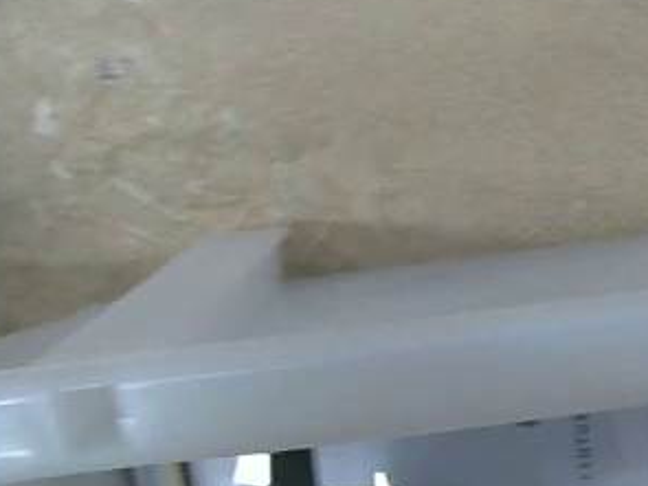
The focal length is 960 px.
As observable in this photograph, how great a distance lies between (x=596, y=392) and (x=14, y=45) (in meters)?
0.120

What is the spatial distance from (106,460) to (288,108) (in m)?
0.083

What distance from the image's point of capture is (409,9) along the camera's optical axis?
0.163m

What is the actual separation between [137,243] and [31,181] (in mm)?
20

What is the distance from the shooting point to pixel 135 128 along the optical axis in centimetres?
17.3

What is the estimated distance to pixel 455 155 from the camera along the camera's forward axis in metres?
0.166

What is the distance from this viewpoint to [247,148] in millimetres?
171

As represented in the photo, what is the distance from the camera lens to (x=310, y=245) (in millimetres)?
173

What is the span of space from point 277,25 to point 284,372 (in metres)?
0.086

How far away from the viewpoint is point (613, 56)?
159 mm

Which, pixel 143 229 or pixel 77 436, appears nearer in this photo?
pixel 77 436

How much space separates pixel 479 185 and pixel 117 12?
65 millimetres

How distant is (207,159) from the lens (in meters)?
0.173

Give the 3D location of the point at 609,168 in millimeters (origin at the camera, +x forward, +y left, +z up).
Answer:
(163, -50, 13)

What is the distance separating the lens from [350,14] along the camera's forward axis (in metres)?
0.165

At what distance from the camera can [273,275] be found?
0.527 feet

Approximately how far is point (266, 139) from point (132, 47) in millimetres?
26

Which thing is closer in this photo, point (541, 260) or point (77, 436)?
point (77, 436)

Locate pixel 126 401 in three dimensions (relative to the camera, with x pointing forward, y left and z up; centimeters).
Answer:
(9.8, 1.9, -1.6)

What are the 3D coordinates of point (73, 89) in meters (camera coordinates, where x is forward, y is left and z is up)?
(0.174, 0.040, 0.025)
